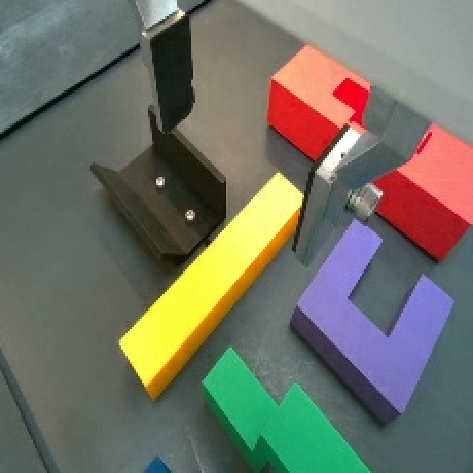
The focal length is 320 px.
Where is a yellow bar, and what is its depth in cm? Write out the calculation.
Location: (173, 330)
Edges: (193, 264), (235, 303)
Apparent size = sqrt((235 - 193)^2 + (303 - 264)^2) = 57 px
True size: about 4.9 cm
Depth = focal length * true size / apparent size = 320 * 4.9 / 57 = 27.5 cm
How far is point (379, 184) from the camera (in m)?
0.334
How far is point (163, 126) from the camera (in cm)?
17.5
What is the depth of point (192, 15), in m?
0.531
